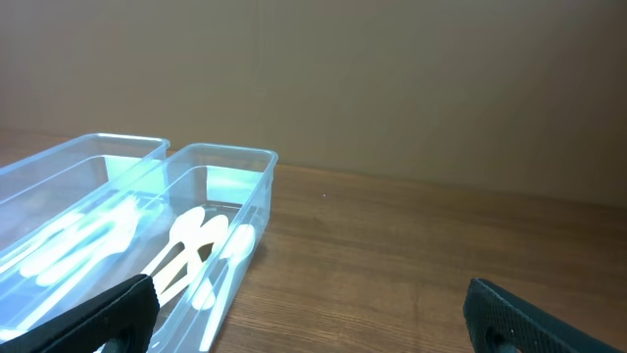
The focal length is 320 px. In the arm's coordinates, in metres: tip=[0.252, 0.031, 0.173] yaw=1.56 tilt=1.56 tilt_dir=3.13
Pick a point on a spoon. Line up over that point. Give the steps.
Spoon: at (188, 222)
Spot straight below the gripper: below the picture
Error right in the picture ≈ -0.148 m
Error up in the picture ≈ 0.272 m
Picture right, in the arm's axes = (cos(yaw), sin(yaw)) = (cos(1.56), sin(1.56)) = (0.011, 1.000)
Picture up, in the arm's axes = (-sin(yaw), cos(yaw)) = (-1.000, 0.011)
Move = error right * picture right + error up * picture up = -0.148 * (0.011, 1.000) + 0.272 * (-1.000, 0.011) = (-0.274, -0.145) m
New position = tip + move = (0.252, 0.031) + (-0.274, -0.145) = (-0.022, -0.114) m
Length of the move = sqrt((-0.274)^2 + (-0.145)^2) = 0.310 m
Lined up to begin with (within 0.02 m)? 0.310 >= 0.02, so no
